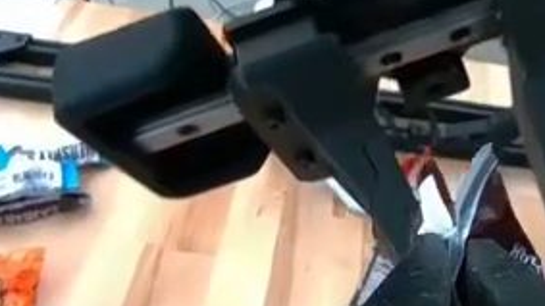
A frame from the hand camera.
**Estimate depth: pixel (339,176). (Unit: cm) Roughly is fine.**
Estimated at 15 centimeters.

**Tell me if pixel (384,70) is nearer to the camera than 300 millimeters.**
yes

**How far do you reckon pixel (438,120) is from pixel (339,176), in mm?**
Roughly 497 millimeters in a straight line.

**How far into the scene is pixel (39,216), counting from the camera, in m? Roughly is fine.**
Depth: 0.54 meters.

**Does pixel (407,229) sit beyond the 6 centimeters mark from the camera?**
yes

